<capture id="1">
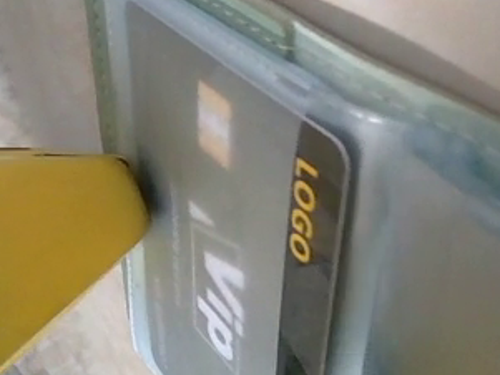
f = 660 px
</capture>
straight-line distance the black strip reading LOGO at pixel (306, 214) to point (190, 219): 3.8 cm.
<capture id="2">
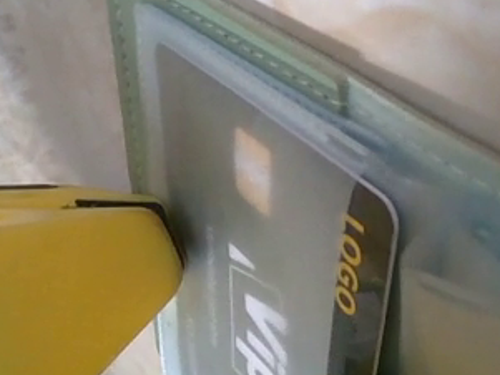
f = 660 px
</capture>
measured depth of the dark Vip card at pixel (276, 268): 10.7 cm.
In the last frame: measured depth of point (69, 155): 18.9 cm.
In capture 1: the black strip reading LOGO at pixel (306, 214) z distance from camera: 9.3 cm.
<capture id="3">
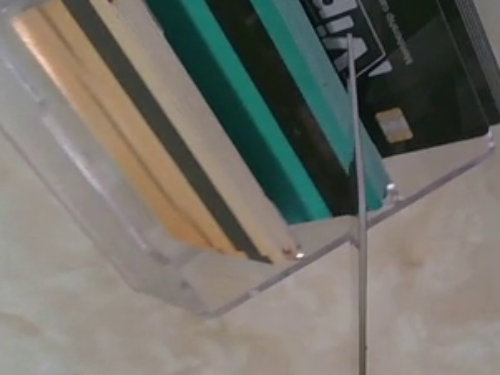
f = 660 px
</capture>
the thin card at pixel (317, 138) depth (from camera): 18.1 cm.
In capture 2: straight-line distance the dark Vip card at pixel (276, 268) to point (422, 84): 4.8 cm.
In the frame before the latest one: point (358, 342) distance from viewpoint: 9.3 cm.
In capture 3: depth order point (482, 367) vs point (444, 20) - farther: Point (482, 367).
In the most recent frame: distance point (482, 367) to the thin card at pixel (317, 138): 18.3 cm.
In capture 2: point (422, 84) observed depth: 6.9 cm.
